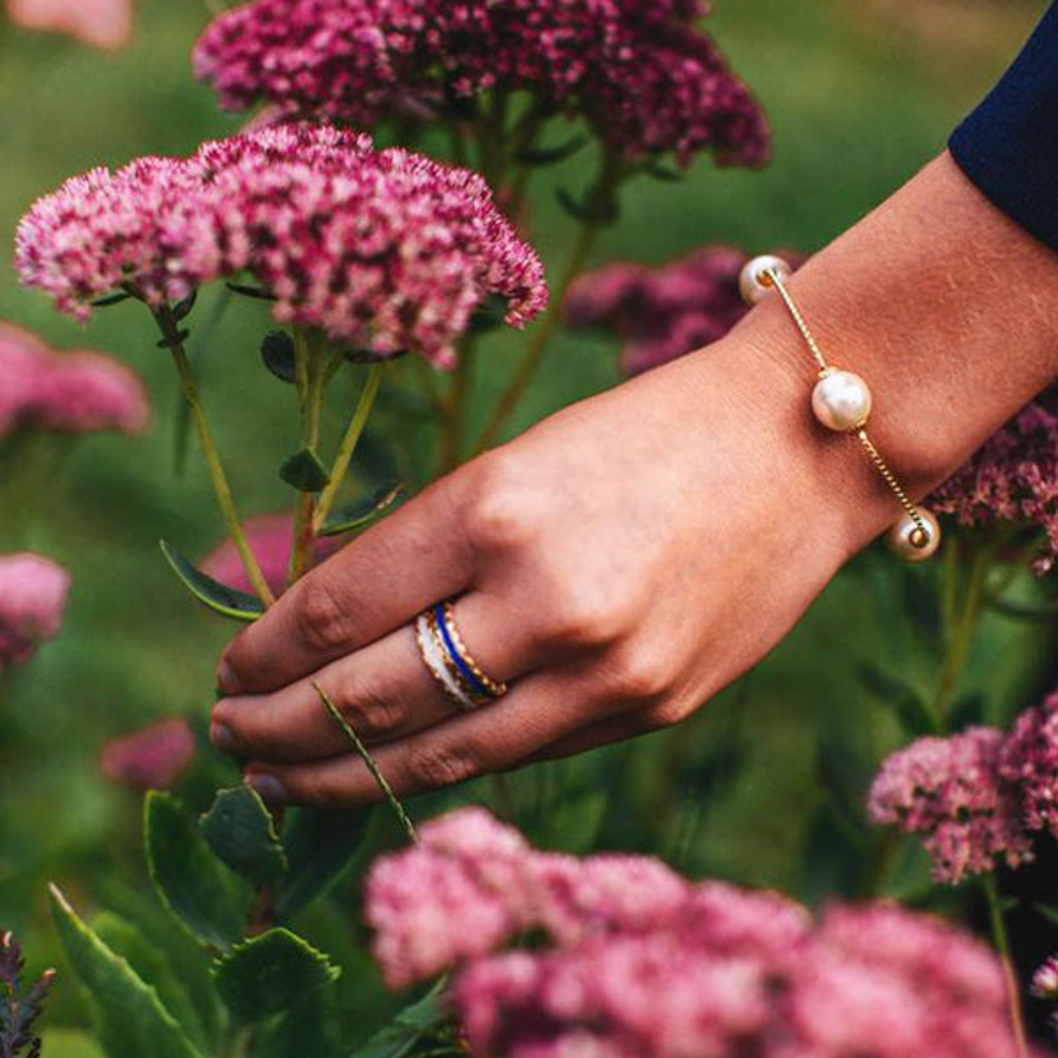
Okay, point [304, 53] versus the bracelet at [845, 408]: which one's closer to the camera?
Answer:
the bracelet at [845, 408]
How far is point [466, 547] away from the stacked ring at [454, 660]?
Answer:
23 mm
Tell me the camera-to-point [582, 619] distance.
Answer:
398 mm
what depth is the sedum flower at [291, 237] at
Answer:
384 mm
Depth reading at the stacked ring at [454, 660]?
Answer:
411 mm
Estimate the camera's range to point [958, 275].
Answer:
433 mm
